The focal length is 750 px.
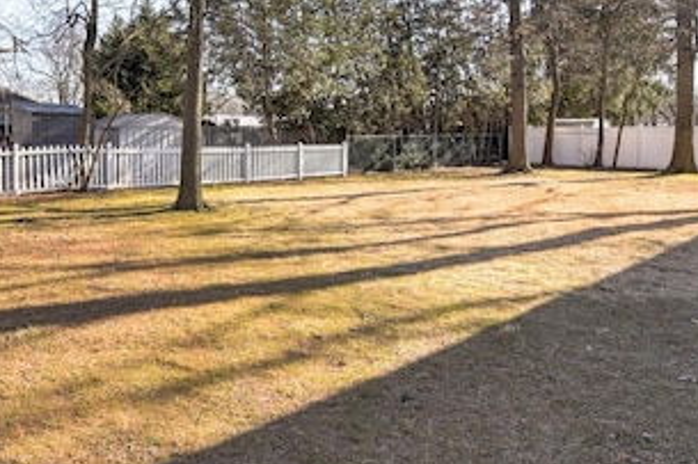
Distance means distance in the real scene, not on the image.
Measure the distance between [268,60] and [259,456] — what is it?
18674 mm

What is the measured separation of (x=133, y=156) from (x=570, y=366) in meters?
11.8

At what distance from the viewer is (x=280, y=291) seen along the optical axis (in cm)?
611

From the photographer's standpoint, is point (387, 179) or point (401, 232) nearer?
point (401, 232)

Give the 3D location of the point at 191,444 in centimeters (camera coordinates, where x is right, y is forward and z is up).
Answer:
(-69, 331, -91)

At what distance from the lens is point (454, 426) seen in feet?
12.2

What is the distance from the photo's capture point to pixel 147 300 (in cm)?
560

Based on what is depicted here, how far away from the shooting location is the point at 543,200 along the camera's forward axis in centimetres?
1421

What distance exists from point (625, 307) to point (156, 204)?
25.3ft

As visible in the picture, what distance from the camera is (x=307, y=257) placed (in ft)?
25.1

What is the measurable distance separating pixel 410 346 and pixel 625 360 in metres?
1.26

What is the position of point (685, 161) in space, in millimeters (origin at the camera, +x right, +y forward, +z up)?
(8772, 21069, 1981)

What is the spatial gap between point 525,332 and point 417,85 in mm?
20908

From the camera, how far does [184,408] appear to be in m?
3.70

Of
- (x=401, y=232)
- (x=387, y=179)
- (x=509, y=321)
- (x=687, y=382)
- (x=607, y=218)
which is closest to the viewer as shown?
(x=687, y=382)

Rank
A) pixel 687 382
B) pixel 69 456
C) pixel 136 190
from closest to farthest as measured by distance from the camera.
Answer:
pixel 69 456
pixel 687 382
pixel 136 190

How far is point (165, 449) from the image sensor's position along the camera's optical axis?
3247mm

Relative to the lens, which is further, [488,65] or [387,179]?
[488,65]

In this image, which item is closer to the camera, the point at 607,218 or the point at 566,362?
the point at 566,362

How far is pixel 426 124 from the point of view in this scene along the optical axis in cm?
2761

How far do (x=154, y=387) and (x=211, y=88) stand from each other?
65.1ft

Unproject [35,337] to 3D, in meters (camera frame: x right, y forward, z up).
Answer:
(-1.96, 4.58, -0.66)

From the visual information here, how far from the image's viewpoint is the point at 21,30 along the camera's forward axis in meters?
10.9
